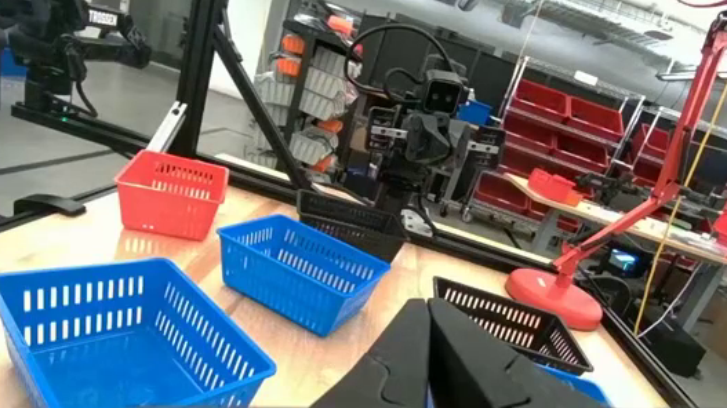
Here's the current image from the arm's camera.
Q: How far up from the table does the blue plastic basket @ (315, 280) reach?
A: 55 mm
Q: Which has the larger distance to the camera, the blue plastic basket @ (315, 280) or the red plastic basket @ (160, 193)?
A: The red plastic basket
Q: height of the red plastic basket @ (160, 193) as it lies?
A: 54 mm
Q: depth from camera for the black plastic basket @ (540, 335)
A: 515 mm
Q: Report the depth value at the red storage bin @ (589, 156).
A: 3720 mm
